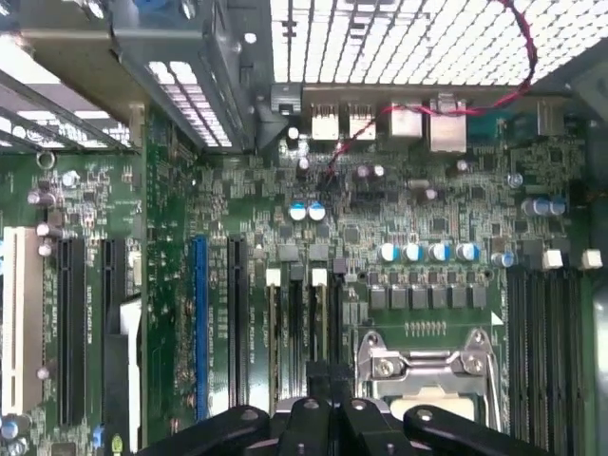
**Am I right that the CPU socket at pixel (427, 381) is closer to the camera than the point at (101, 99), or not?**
no

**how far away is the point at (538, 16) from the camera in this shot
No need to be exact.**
11 centimetres

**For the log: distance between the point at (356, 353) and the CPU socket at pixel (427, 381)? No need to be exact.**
4 centimetres

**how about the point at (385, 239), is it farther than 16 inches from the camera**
no

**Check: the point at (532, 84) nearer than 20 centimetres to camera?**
yes

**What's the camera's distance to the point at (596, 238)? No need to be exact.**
20 centimetres

